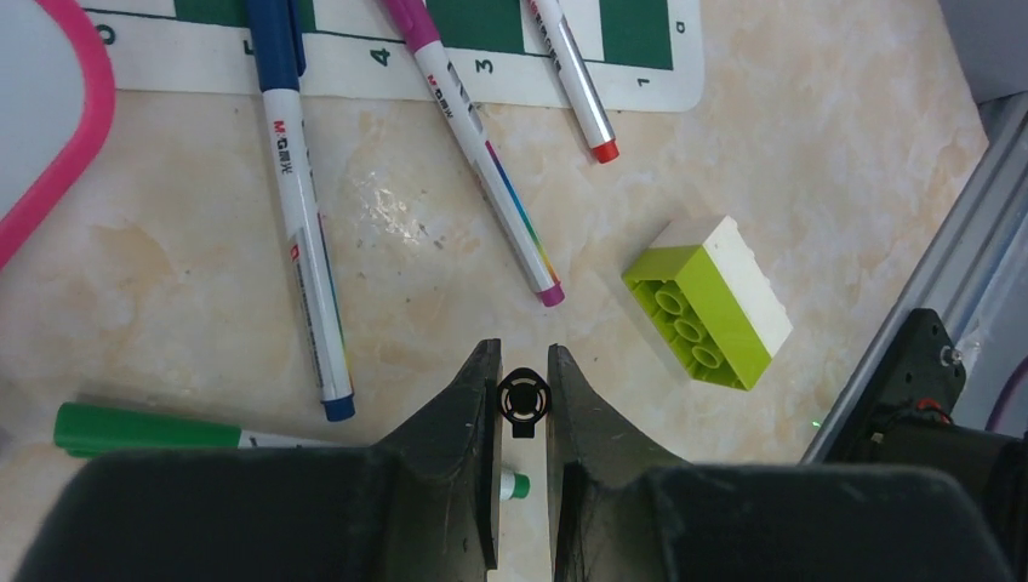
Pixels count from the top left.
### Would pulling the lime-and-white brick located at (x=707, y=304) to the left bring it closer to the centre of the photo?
yes

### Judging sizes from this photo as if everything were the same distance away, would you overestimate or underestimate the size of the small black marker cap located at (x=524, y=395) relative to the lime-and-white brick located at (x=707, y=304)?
overestimate

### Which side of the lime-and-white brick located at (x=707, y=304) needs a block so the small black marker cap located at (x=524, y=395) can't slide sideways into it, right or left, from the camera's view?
left

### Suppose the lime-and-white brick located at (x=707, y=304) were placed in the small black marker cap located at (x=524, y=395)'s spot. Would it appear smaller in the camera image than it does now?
no

